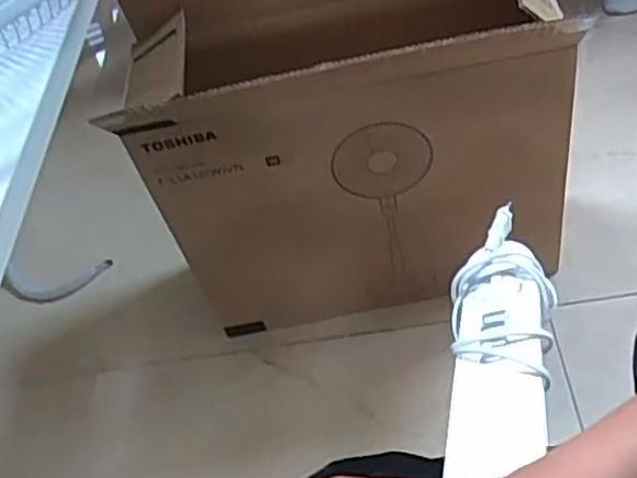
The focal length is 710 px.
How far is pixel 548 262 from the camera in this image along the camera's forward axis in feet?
3.88

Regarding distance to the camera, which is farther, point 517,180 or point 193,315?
point 193,315

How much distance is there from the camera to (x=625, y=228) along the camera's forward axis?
48.90 inches

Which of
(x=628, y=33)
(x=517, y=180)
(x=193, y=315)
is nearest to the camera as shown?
(x=517, y=180)

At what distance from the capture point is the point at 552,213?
3.546 feet

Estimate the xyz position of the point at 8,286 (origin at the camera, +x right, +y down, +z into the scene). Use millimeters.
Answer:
(-558, 84, 1350)

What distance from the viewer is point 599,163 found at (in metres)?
1.33

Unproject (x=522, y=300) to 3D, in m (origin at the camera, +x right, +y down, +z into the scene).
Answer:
(0.190, 0.057, 0.655)

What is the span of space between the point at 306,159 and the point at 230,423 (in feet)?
1.52

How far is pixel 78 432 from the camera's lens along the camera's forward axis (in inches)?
46.89

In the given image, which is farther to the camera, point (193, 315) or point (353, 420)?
point (193, 315)

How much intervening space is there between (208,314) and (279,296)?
16.7 centimetres

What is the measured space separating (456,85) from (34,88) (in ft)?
1.70

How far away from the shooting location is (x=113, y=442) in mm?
1176

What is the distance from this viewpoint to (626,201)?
50.24 inches

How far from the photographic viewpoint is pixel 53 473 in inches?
45.58

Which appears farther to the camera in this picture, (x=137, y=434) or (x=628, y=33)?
(x=628, y=33)

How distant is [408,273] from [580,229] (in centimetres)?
33.8

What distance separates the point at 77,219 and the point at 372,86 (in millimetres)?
703

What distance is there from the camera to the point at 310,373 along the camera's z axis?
1.20 m

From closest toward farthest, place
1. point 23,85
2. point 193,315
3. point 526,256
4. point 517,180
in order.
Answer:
point 23,85 < point 526,256 < point 517,180 < point 193,315

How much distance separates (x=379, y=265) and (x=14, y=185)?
71.7 cm

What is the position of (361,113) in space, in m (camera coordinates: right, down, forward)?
(0.055, -0.159, 0.896)
